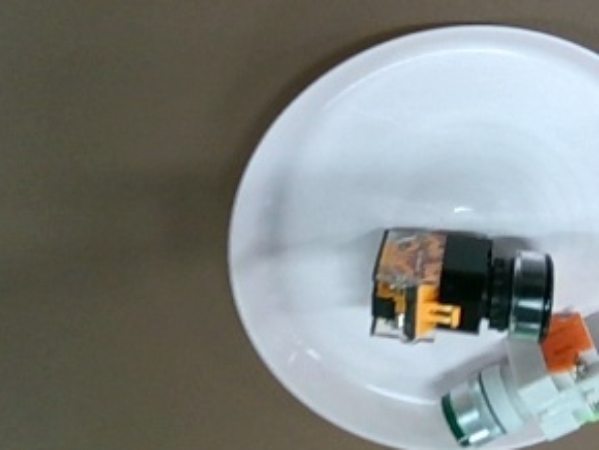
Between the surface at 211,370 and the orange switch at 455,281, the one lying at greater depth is the surface at 211,370.
